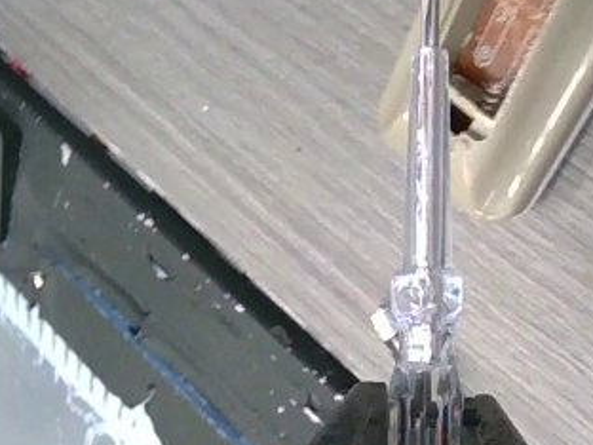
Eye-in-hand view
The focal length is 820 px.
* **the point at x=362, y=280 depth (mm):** 268
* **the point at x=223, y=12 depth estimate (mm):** 284
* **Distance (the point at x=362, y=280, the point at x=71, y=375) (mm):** 215
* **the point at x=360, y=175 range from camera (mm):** 256
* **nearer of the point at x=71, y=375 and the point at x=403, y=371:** point at x=403, y=371
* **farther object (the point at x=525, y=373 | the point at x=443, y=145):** point at x=525, y=373
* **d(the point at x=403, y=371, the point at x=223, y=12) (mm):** 174
